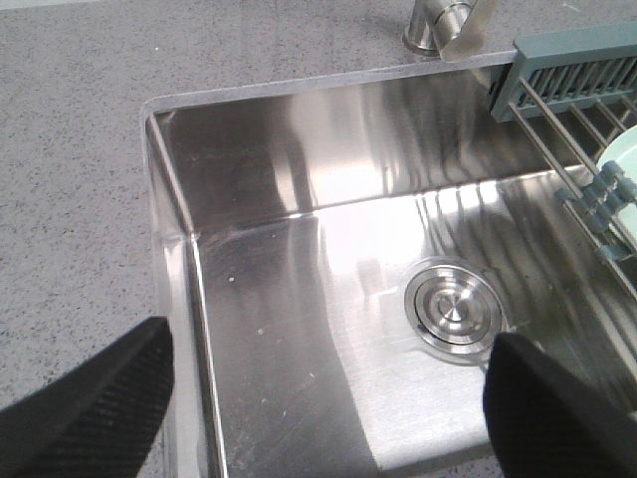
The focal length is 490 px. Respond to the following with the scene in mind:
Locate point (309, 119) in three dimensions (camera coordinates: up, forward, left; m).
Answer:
(0.098, 0.500, -0.002)

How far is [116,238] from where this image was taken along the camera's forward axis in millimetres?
349

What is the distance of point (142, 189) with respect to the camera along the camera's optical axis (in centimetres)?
37.6

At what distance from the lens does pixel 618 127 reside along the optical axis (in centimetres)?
55.6

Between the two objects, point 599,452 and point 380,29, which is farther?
point 380,29

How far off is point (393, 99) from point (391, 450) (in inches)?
13.55

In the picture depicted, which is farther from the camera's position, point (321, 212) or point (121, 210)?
point (321, 212)

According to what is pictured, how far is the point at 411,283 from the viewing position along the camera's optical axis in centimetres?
56.5

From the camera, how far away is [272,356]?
504 millimetres

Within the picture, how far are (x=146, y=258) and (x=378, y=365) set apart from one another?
0.278m

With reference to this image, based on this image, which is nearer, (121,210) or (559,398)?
(559,398)

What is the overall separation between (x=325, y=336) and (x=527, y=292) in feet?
0.790

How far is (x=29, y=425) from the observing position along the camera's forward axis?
71 millimetres

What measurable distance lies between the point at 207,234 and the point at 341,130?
20.3 cm

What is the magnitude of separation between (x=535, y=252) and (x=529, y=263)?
0.020m

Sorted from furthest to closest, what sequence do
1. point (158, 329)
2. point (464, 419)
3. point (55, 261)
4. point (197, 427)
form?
point (464, 419)
point (197, 427)
point (55, 261)
point (158, 329)

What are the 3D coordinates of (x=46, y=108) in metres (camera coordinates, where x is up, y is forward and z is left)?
(0.093, 0.429, 0.227)

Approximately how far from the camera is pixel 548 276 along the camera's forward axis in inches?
22.87

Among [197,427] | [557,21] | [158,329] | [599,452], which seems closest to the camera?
[599,452]

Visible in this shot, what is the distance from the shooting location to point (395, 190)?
2.057 ft

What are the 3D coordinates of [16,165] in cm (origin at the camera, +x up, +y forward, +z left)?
(3.9, 38.7, 22.8)

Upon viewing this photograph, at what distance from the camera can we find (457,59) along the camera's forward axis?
448mm

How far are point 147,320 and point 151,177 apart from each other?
303 mm
